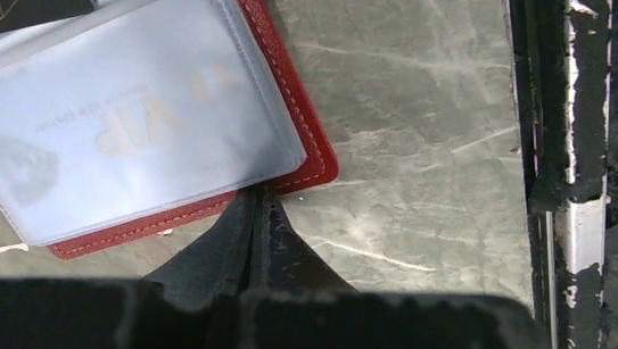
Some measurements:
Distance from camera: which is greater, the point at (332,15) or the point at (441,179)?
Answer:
The point at (441,179).
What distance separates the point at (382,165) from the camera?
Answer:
Around 14.3 cm.
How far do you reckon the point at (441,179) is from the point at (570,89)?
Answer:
Around 4.1 cm.
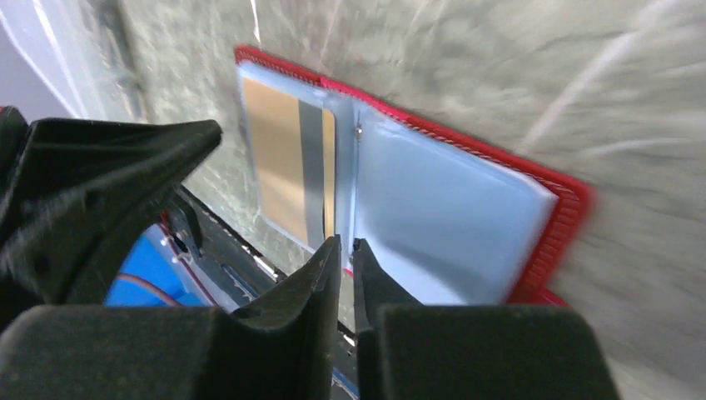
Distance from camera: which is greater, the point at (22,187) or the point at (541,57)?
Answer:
The point at (22,187).
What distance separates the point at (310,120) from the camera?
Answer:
Around 14.7 cm.
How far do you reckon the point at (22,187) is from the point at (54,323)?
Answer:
Around 14.2 cm.
